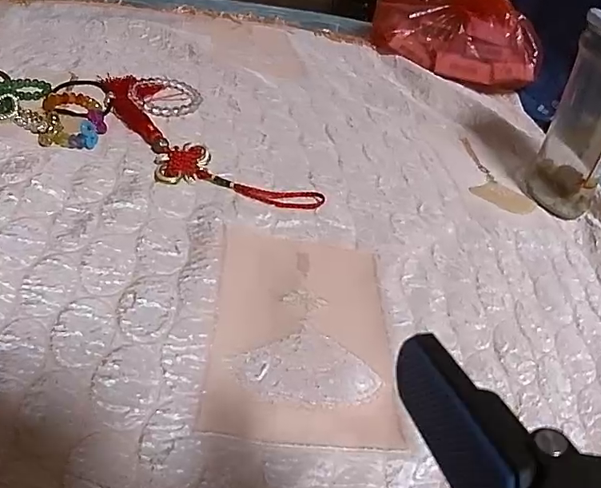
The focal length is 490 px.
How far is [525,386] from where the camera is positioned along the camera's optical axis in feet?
0.841

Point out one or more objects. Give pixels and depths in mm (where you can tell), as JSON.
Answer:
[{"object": "glass jar", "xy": [589, 119]}, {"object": "red plastic bag", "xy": [461, 23], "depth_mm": 533}, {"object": "red charm", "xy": [189, 159], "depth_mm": 339}]

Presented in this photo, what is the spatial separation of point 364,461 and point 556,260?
0.239 metres

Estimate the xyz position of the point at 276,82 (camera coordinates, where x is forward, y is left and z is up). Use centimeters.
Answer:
(46.2, 2.0, 15.7)

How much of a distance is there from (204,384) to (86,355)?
0.057m

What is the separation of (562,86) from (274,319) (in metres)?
0.528

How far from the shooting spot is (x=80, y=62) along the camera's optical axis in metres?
0.424

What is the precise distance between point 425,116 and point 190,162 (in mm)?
259

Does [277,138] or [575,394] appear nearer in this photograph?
[575,394]

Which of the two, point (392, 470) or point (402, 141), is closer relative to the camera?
point (392, 470)

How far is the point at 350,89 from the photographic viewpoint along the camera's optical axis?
486mm

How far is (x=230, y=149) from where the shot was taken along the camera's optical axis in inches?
14.15

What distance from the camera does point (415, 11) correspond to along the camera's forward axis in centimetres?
55.7

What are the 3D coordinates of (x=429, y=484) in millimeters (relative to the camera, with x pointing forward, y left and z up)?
(204, -65, -111)

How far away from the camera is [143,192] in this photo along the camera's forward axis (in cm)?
30.3

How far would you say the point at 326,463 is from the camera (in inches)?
7.96

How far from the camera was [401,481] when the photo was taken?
20.3cm

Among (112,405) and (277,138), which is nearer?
(112,405)
